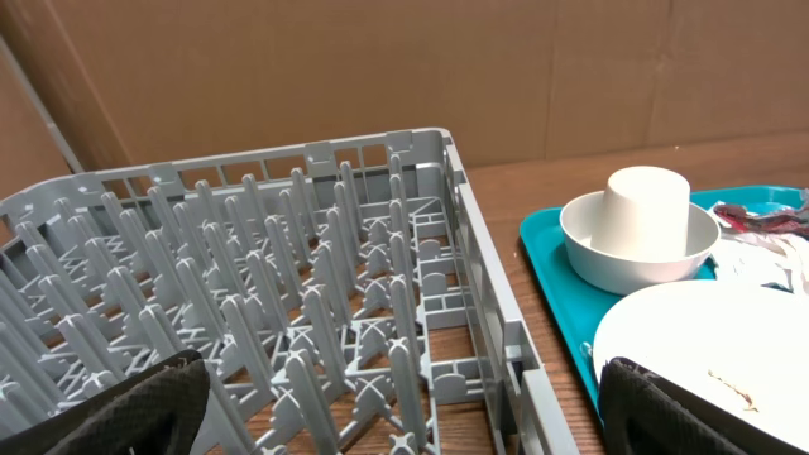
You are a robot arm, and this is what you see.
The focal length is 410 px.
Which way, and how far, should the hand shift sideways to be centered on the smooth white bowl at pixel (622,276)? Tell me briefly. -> 16.8 centimetres to the right or so.
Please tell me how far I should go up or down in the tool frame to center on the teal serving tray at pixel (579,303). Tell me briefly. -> It's 13.0 centimetres down in the gripper's frame.
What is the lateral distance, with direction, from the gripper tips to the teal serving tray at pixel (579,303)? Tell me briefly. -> 14.2 centimetres to the right or so.
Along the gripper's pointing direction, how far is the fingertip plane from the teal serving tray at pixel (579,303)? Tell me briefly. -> 20.2 centimetres forward.
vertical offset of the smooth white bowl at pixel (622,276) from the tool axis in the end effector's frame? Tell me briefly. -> Go 10.0 centimetres down.
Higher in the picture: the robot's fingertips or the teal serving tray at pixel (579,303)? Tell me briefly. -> In the picture, the teal serving tray at pixel (579,303) appears higher than the robot's fingertips.
